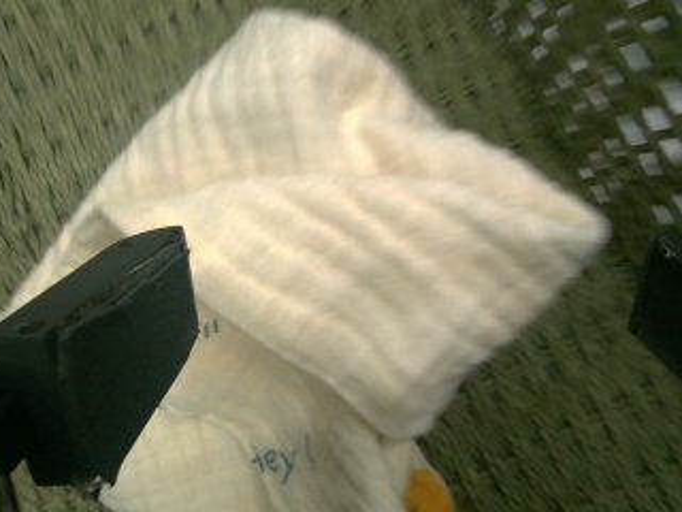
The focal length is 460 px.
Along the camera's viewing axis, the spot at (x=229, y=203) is 6.4 inches out.
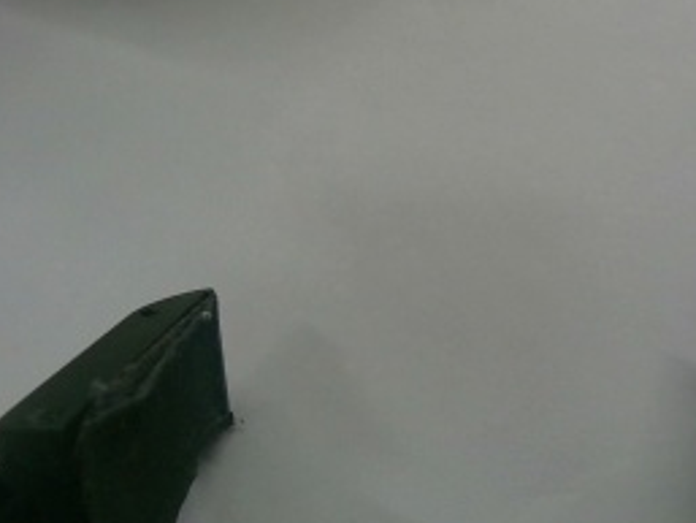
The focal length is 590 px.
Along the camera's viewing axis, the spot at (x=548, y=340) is 4.1 inches out.
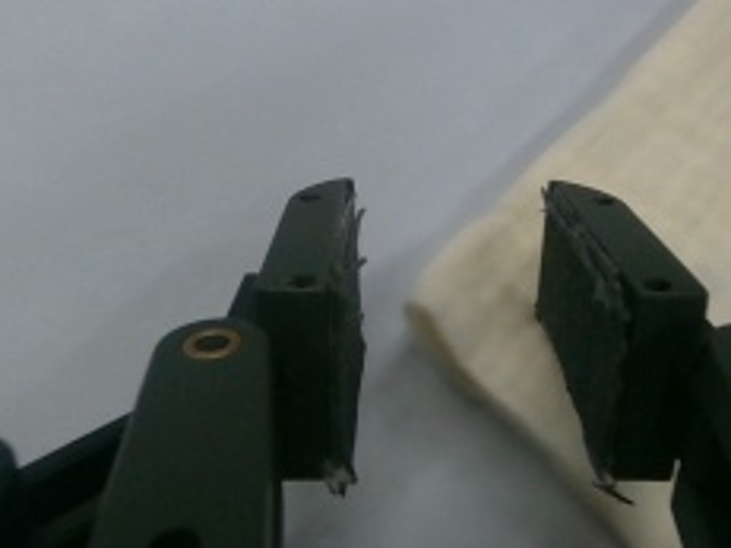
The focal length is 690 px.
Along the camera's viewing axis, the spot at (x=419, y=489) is 4.2 inches out.
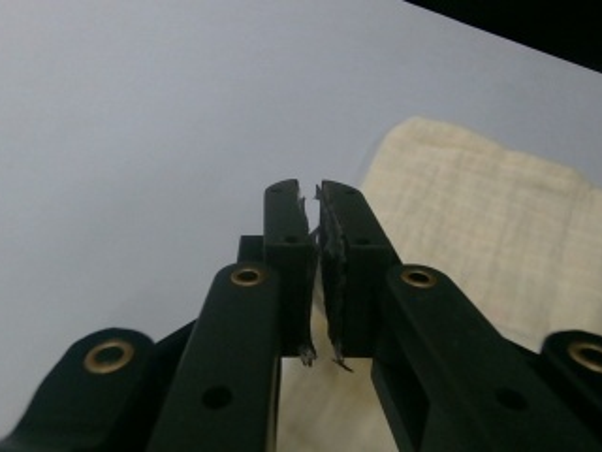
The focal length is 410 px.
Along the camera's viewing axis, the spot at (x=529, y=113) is 9.3 inches out.
